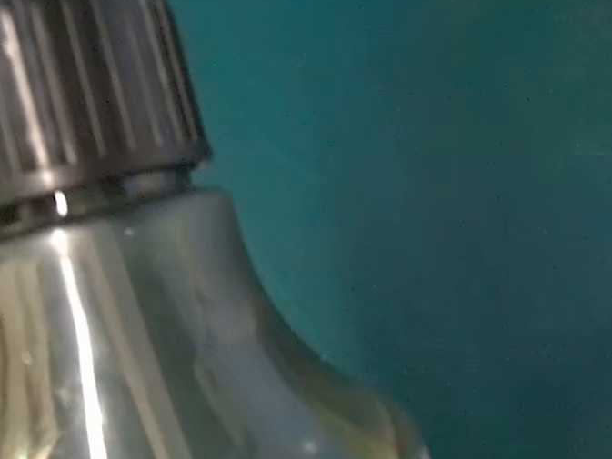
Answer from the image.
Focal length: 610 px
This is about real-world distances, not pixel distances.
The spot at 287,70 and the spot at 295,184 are 10.2 centimetres apart.
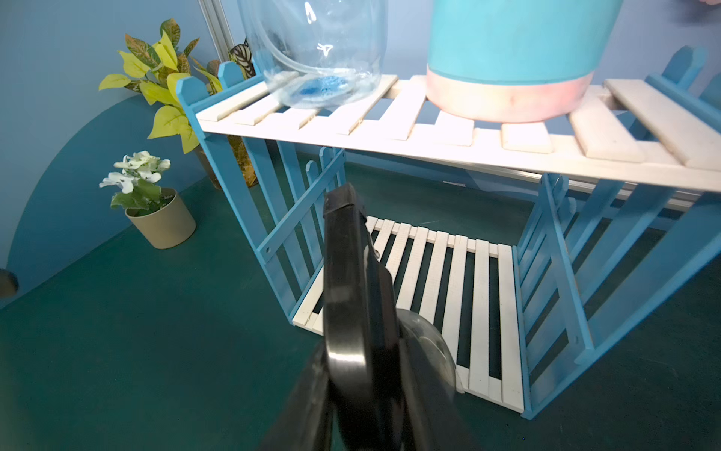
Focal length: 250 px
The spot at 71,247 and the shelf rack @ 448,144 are 70.7 centimetres apart.
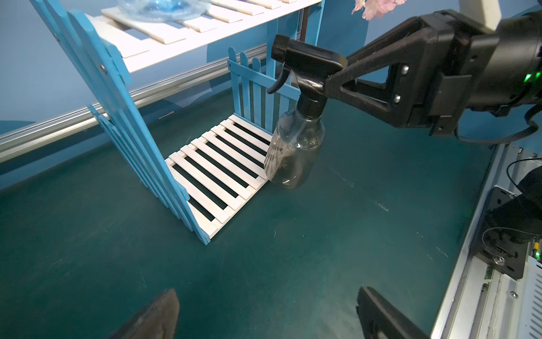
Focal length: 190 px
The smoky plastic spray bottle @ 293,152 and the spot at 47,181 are 49.4 centimetres apart.
